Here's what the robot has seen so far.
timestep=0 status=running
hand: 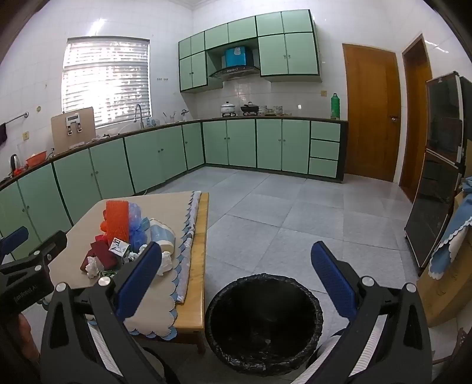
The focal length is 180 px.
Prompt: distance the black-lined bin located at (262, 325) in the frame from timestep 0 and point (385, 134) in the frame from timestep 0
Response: Roughly 8.9 feet in a straight line.

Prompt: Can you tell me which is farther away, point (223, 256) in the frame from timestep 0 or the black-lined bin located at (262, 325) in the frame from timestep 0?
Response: The farther one is point (223, 256) in the frame from timestep 0.

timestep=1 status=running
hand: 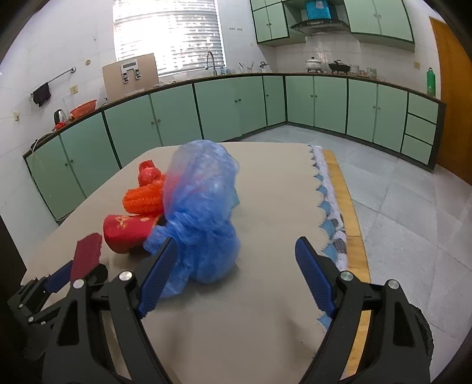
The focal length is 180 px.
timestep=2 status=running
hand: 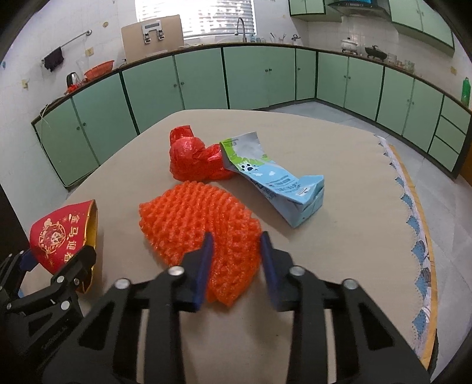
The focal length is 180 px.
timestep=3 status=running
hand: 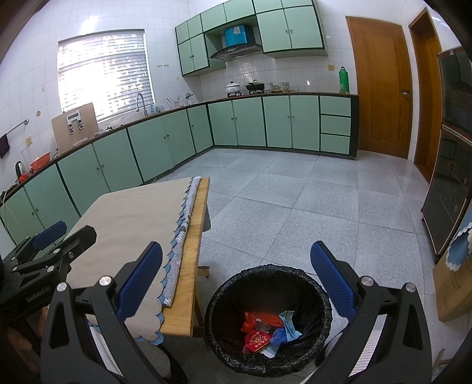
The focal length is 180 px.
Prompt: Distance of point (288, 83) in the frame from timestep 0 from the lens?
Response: I'd say 7.3 feet.

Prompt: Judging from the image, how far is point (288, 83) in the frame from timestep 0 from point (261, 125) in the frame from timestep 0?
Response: About 2.8 feet, straight-line.

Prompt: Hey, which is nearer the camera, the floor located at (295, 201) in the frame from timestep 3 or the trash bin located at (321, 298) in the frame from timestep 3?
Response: That's the trash bin.

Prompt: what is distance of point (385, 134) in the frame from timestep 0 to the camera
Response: I'd say 5.9 feet.

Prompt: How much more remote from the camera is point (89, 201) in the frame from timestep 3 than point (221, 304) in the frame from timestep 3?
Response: Roughly 3.0 feet farther from the camera.

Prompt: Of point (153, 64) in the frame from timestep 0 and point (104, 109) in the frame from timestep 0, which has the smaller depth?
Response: The nearer one is point (104, 109) in the frame from timestep 0.

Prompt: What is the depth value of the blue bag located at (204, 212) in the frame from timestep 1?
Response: I'd estimate 0.4 feet.

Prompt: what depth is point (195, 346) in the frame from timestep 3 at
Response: 1.7 feet, roughly.

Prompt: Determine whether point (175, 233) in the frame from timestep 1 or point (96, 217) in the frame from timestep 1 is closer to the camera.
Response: I'd say point (175, 233) in the frame from timestep 1.

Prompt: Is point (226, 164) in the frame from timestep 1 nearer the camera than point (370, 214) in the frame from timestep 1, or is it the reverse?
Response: Going with point (226, 164) in the frame from timestep 1.

